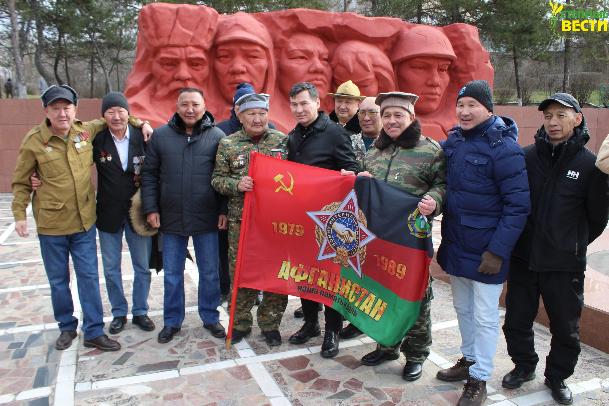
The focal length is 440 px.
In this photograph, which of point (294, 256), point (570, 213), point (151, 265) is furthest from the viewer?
point (151, 265)

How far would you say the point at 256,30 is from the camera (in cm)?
949

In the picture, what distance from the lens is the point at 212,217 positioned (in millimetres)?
3449

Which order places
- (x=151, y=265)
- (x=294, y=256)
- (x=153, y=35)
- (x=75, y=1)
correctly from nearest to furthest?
(x=294, y=256) < (x=151, y=265) < (x=153, y=35) < (x=75, y=1)

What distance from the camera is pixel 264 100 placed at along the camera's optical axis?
10.9 feet

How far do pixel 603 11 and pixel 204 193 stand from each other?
24.0 m

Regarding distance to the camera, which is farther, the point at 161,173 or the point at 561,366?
the point at 161,173

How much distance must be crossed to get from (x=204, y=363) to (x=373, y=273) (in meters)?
1.37

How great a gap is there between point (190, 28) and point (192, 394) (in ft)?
26.4

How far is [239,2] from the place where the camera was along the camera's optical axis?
15211 mm

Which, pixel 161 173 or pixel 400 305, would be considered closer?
pixel 400 305

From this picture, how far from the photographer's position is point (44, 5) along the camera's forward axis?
16422mm

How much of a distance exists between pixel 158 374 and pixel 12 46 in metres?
15.1

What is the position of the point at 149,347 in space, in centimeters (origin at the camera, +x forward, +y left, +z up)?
(334, 119, -110)

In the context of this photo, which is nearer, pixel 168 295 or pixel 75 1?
pixel 168 295

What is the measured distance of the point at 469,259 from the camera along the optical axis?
260 cm

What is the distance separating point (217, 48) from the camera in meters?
9.34

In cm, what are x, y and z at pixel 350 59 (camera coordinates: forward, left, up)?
(1028, -109, 338)

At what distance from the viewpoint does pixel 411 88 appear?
11305 millimetres

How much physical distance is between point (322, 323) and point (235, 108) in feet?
6.85

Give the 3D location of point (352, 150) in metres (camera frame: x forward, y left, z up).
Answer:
(3.27, -0.36, 0.39)

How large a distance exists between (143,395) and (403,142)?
7.44ft

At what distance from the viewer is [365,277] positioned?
2916mm
